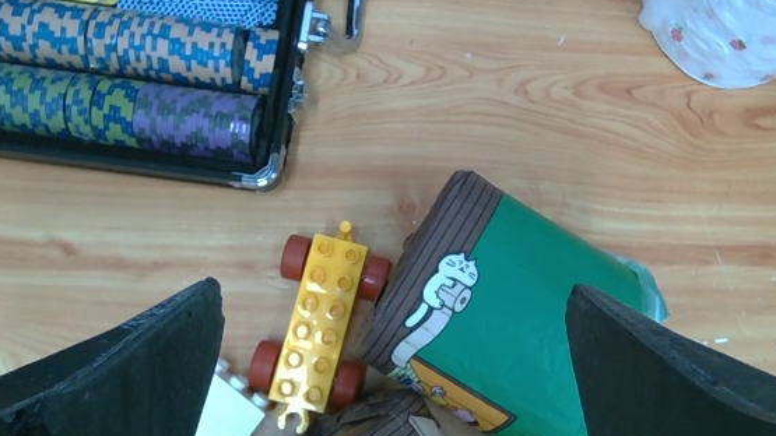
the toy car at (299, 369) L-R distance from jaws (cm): left: 5.4
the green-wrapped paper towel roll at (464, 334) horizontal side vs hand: right
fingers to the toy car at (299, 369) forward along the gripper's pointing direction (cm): 6.7
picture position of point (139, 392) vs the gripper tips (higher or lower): lower
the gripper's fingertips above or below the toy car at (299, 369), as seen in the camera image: above
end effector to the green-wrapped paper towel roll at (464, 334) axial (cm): 5.2
